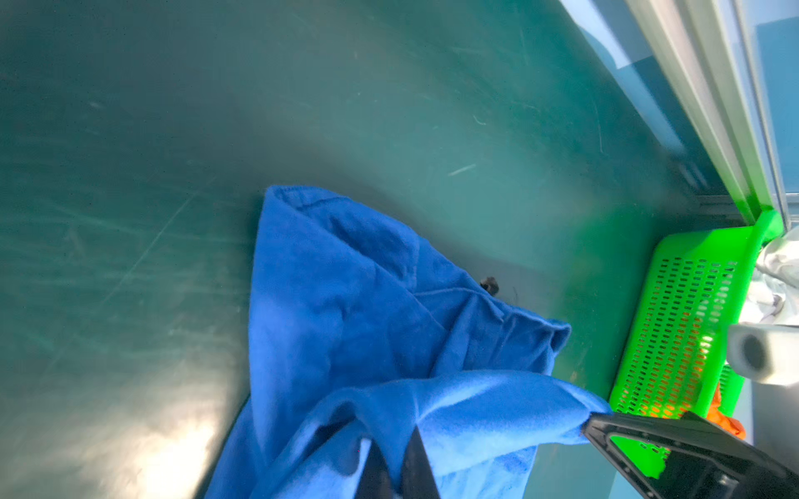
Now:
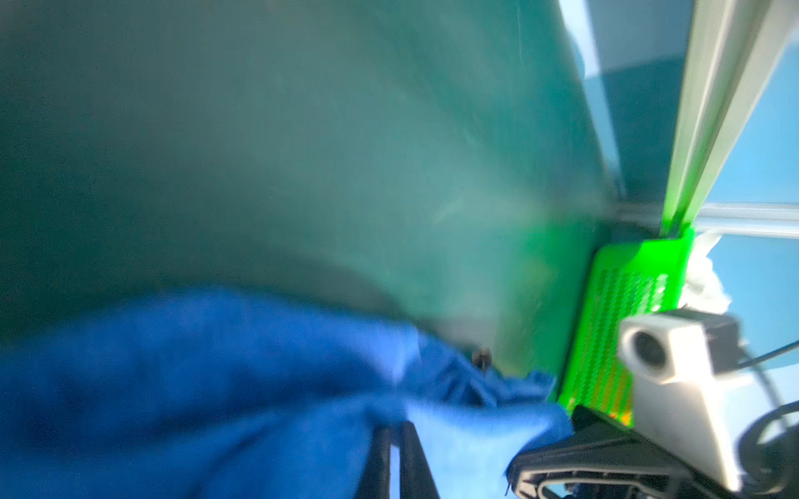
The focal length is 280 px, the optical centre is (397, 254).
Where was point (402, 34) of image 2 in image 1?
[432, 50]
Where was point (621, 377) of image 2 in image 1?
[681, 367]
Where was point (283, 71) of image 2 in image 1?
[370, 73]
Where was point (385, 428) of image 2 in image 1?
moved
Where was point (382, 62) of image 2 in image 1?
[420, 66]
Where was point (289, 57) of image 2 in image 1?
[373, 67]
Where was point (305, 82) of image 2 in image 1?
[379, 78]
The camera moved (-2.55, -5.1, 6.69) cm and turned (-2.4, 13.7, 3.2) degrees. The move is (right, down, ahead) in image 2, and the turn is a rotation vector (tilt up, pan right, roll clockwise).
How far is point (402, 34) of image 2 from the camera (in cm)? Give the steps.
Same point in image 1: (432, 50)
Lens distortion: small, but non-square pixels can throw off triangulation
Depth ≈ 8.7 cm
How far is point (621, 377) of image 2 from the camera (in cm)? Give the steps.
Same point in image 1: (681, 367)
Lens distortion: small
Without the rotation = (681, 367) rotated by (2.4, -13.7, -3.2) degrees = (572, 324)
Parallax in y = 324 − 377 = -53 px
Pixels from centre = 324 − 254 = 70 px
Depth = (focal length × move down − pixels from centre × move ahead) / parallax = (280 × (-5.1) − 70 × 6.69) / (-53) = (-1428 − 468.3) / (-53) = -1896.3 / (-53) = 35.8 cm
